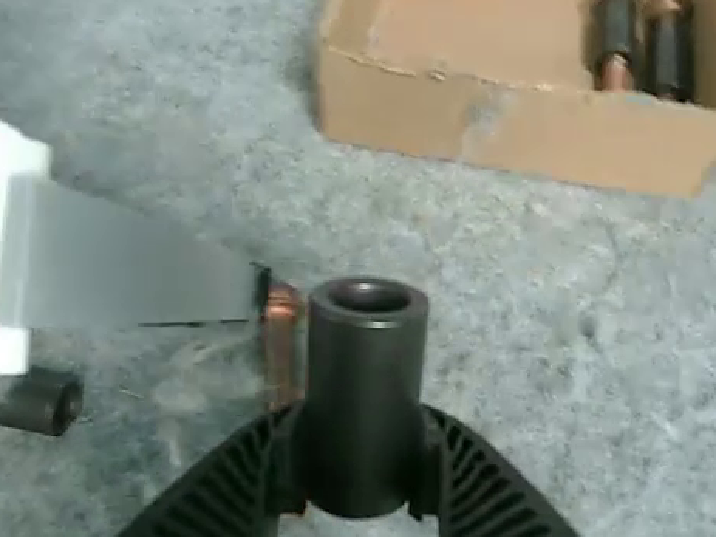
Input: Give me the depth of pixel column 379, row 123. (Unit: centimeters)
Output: 26.8cm.
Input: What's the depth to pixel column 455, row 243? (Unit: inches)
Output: 10.3in.
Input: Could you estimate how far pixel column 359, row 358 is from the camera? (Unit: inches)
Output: 3.8in.
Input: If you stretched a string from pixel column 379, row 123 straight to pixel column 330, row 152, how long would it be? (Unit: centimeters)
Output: 2.7cm.
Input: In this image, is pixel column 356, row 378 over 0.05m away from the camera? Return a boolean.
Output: True
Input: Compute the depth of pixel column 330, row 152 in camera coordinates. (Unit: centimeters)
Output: 28.4cm.
